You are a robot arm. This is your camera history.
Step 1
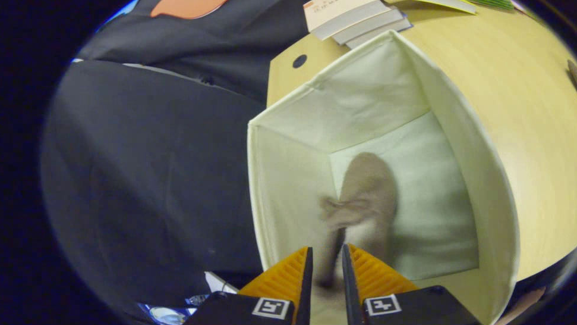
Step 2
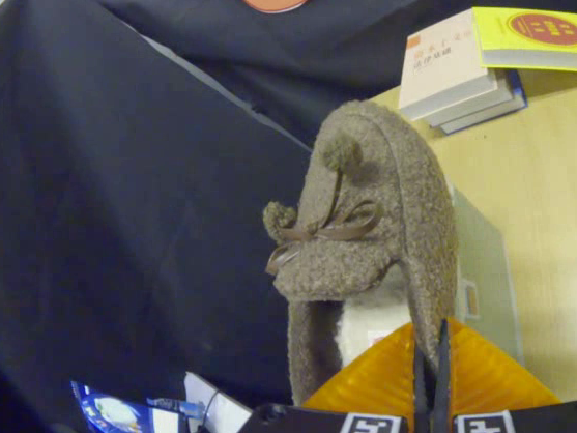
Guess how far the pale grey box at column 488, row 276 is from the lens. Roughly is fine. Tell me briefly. 0.30 meters.
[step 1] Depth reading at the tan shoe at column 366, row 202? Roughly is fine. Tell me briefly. That's 0.25 meters.
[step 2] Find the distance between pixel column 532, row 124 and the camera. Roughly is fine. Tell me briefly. It's about 0.41 meters away.
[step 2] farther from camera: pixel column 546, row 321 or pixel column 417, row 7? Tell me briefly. Pixel column 417, row 7.
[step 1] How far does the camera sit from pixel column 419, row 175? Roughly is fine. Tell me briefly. Approximately 0.22 meters.
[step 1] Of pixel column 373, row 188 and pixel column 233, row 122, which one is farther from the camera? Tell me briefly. Pixel column 233, row 122 is the more distant one.
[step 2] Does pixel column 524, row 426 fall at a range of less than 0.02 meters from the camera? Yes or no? No.
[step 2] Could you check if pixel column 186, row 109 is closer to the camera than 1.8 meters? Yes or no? Yes.
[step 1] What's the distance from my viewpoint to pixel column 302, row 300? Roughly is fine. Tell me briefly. I'd say 0.07 meters.
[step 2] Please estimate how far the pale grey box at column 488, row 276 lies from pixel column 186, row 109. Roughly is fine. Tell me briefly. Looks like 0.93 meters.
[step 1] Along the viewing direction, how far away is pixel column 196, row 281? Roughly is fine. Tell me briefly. About 0.64 meters from the camera.
